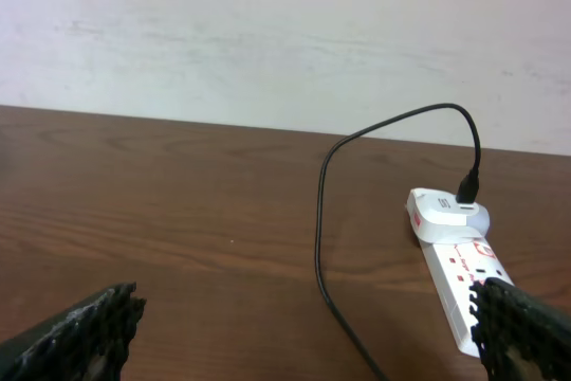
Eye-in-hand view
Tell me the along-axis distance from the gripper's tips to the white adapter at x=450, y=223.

Approx. 209 millimeters

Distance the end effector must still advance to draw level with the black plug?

Approx. 237 millimeters

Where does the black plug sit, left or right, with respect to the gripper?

Right

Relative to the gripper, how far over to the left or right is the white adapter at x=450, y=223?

Right by 142 millimeters

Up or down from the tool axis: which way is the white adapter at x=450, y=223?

Down

